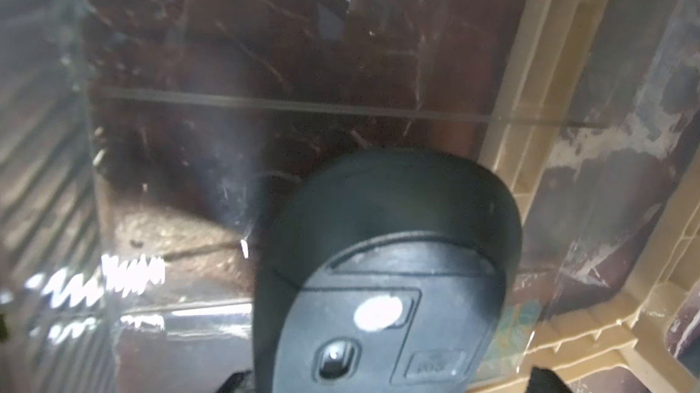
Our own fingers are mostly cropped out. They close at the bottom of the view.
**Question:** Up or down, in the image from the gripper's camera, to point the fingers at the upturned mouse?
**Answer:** Up

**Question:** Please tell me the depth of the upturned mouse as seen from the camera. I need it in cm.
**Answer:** Around 8.7 centimetres

